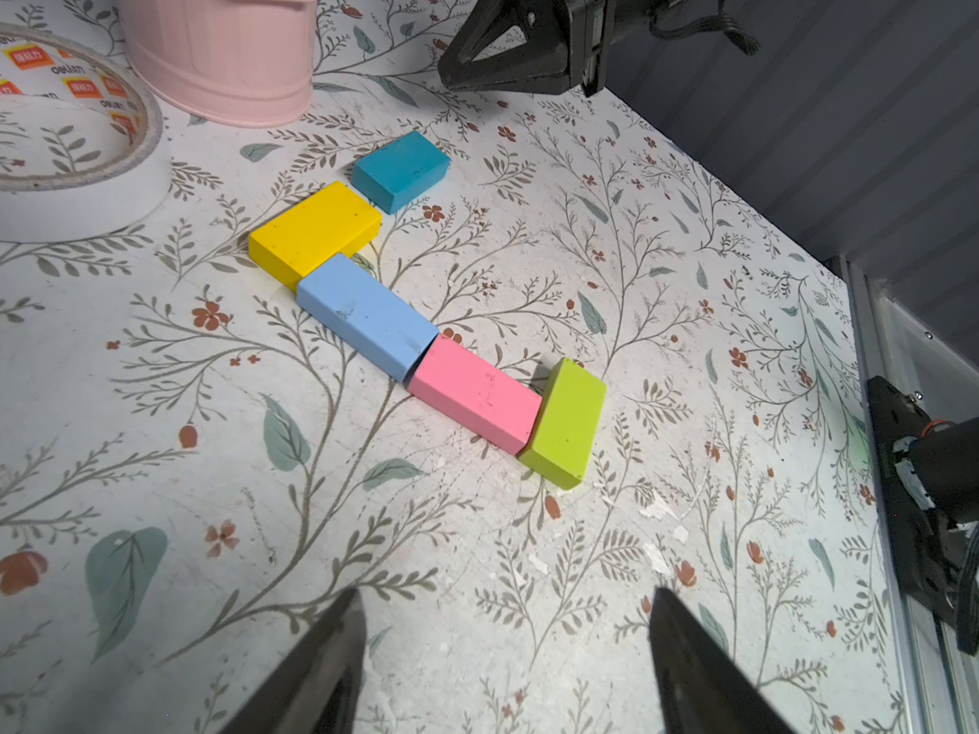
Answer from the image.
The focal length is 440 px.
How distant is the tape roll from the gripper fingertips? A rough figure will do. Don't use digits. -> twenty-six centimetres
